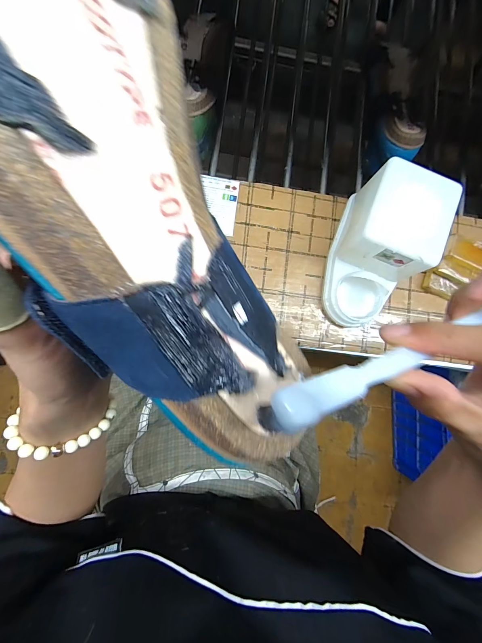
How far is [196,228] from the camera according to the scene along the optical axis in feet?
0.312

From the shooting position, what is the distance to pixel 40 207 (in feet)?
0.206

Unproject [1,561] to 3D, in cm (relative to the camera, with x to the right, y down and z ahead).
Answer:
(-16.3, 16.3, 18.6)

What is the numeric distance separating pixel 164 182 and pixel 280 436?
101 mm

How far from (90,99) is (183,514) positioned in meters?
0.278

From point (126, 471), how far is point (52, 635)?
222 mm

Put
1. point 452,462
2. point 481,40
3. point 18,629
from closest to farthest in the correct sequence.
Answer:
point 18,629 < point 452,462 < point 481,40

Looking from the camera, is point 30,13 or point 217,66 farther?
point 217,66

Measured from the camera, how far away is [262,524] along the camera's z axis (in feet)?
0.805

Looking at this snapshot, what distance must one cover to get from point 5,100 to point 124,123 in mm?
26

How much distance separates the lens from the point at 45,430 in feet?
0.499

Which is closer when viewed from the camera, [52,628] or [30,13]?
[30,13]

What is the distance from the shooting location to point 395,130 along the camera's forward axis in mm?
411

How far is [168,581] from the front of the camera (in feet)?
0.565

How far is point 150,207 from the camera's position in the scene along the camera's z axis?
0.082m

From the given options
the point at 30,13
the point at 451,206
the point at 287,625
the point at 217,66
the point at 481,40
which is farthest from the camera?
the point at 481,40

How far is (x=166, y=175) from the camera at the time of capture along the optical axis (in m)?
0.084

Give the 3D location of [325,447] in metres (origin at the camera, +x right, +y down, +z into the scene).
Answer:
(0.368, 0.547, 1.185)

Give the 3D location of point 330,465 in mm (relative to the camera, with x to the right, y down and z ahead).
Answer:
(387, 622, 1184)

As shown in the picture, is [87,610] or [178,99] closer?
[178,99]

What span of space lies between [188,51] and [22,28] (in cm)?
47.6

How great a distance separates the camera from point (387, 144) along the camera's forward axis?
0.421m

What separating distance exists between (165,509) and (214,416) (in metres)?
0.203
